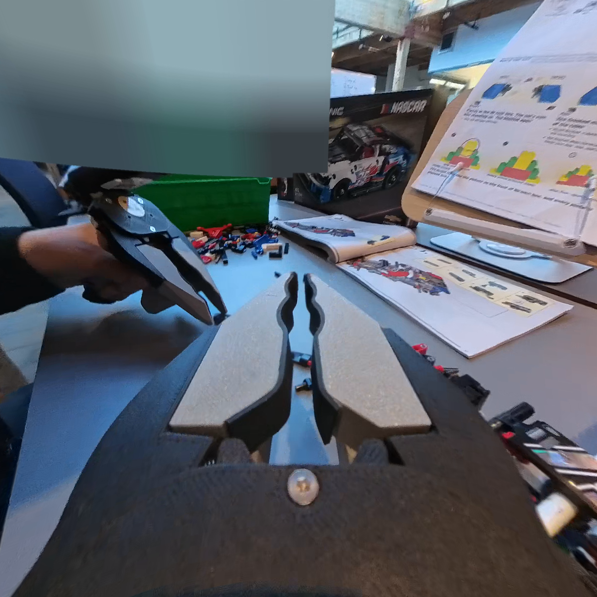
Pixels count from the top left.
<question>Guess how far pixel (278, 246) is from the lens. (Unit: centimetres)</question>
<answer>Its depth is about 51.1 cm.</answer>
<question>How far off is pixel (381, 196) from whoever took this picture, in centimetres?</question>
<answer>It's about 63.2 cm away.</answer>
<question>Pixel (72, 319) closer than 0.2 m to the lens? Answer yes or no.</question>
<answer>no</answer>
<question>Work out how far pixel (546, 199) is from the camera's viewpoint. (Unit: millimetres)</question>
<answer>It's about 368 mm away.</answer>
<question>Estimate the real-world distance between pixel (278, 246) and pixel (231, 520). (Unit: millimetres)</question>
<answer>~486 mm</answer>
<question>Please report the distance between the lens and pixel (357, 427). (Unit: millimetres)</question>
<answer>The depth is 66 mm.</answer>
